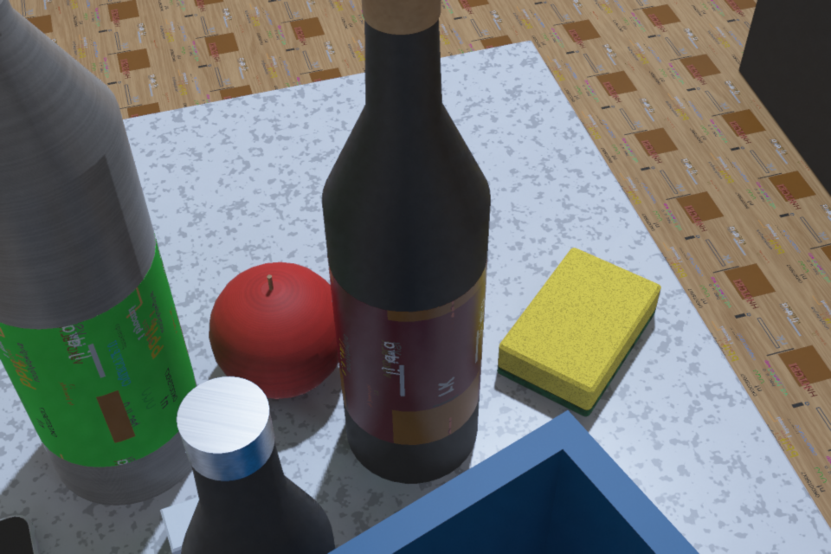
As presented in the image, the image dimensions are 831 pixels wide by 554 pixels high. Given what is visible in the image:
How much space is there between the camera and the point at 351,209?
459 mm

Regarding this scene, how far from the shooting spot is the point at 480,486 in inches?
15.88

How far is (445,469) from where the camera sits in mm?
596

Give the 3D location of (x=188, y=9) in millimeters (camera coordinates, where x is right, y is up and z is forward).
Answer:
(-406, 477, 1925)

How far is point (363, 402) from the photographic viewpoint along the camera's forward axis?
1.816 feet

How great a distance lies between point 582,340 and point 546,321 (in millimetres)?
24

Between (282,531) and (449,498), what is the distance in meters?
0.062

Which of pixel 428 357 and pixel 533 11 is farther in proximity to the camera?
pixel 533 11

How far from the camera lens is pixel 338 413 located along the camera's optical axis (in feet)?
2.066

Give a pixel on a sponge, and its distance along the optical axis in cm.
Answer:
[578,331], 63.3 cm

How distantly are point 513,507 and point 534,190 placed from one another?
363 mm

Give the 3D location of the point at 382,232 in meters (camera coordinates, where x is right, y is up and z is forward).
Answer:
(-0.014, 0.019, 0.455)

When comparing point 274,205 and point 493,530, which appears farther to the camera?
point 274,205

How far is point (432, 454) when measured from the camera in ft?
1.897

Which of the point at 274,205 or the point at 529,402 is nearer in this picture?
the point at 529,402

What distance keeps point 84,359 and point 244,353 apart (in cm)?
11.1

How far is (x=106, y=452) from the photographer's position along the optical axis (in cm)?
55.1

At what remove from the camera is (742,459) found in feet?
1.988
